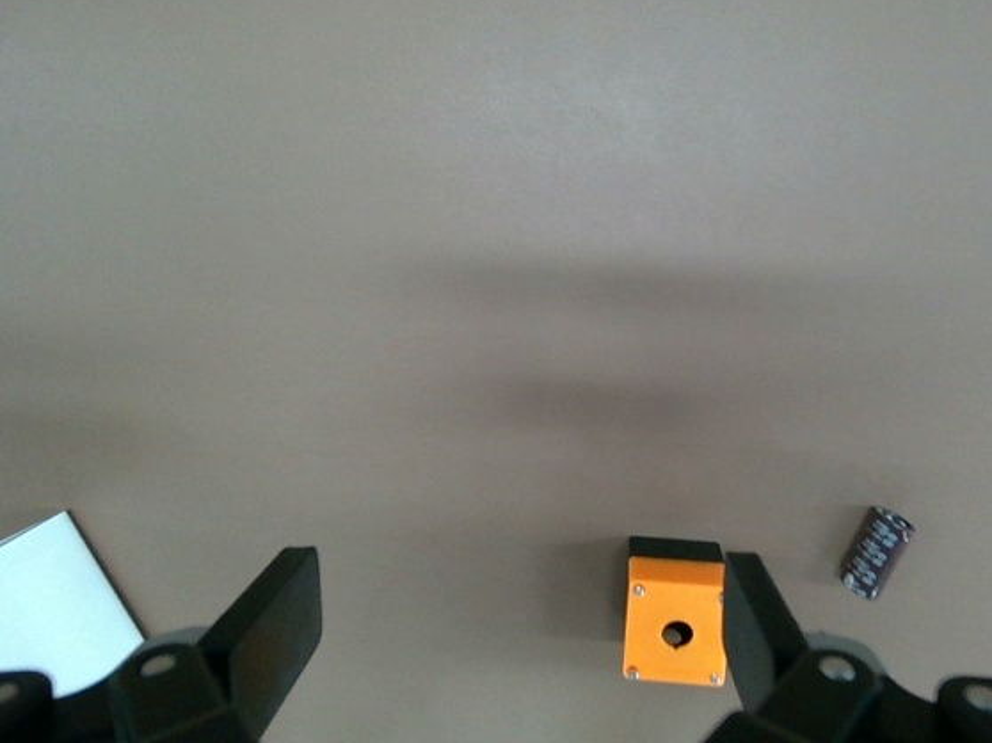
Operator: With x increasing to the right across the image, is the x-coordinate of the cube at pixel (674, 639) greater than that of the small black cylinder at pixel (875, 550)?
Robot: no
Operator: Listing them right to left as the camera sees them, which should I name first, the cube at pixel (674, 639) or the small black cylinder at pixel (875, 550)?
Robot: the small black cylinder
